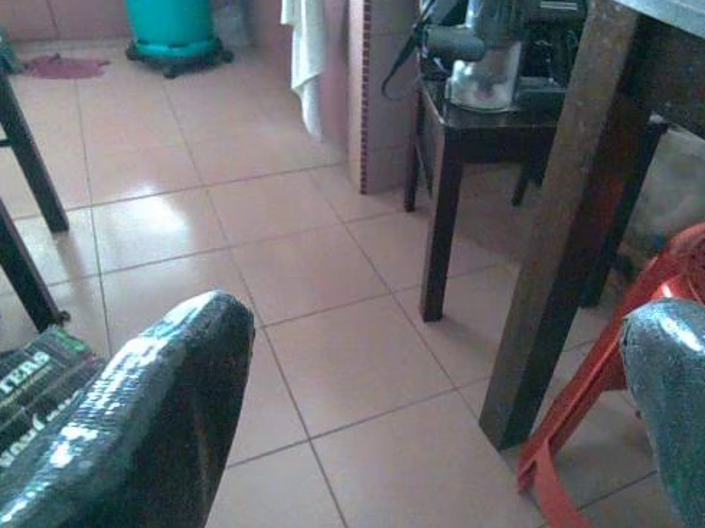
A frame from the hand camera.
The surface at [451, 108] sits 0.948 metres from the camera.
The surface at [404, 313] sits 1.151 metres from the camera.
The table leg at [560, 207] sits 0.629 metres from the camera.
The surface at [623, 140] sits 0.565 metres from the camera.
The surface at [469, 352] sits 1.074 metres from the camera.
